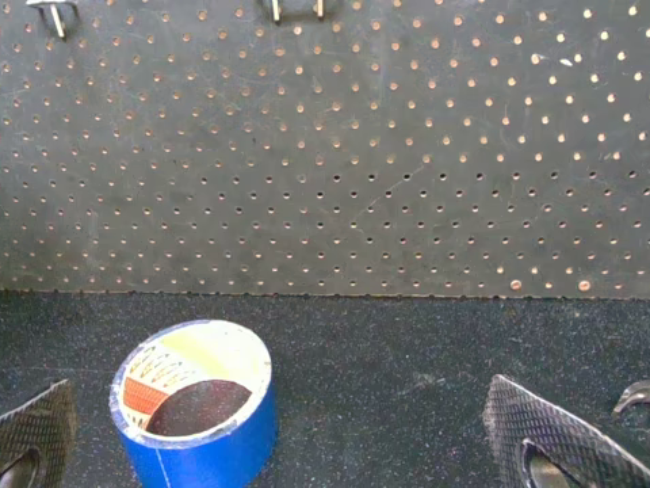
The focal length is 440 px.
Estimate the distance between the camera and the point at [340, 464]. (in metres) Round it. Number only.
0.25

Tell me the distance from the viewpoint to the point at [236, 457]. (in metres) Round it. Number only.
0.21

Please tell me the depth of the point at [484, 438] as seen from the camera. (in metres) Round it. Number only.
0.26

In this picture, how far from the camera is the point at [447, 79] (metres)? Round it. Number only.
0.31

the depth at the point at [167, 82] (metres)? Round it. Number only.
0.31

